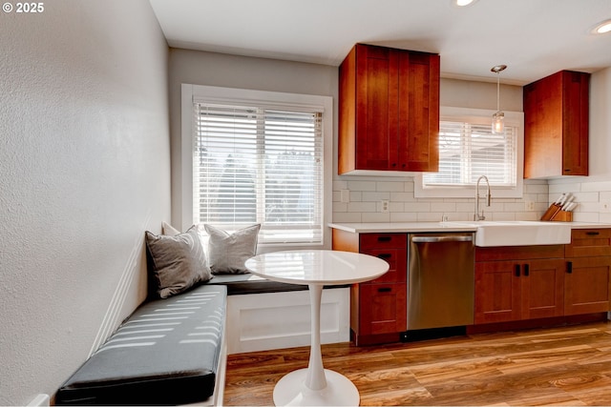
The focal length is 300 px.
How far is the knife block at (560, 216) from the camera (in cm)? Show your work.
Edge pixels: (551, 219), (572, 220)
Physical span ≈ 22.1 cm
Apparent span = √((572 − 551)² + (220 − 219)²) = 21 px
Distance = focal length × physical span / apparent span = 300 × 22.1 / 21 = 315.7 cm
